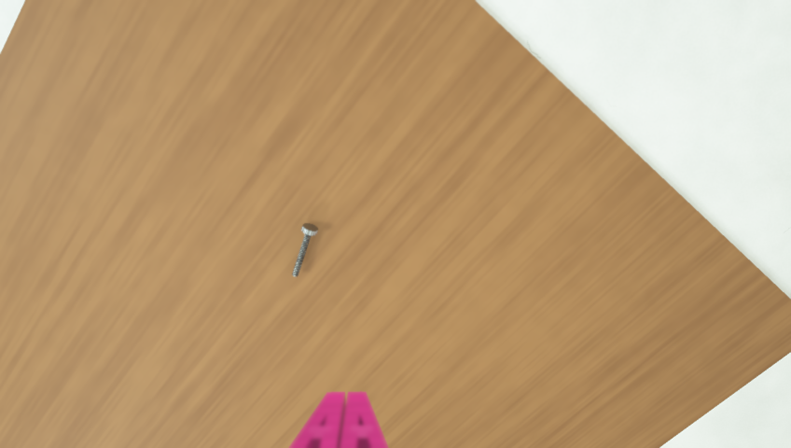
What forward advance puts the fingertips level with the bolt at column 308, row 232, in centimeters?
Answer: Approx. 11.5cm.
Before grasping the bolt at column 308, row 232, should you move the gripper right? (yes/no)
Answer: No.
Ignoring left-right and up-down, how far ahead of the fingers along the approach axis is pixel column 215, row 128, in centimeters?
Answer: Approx. 11.9cm.
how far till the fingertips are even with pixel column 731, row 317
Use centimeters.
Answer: Approx. 13.2cm.
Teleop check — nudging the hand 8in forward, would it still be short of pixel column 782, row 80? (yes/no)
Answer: No.
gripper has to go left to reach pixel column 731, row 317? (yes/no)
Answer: No.
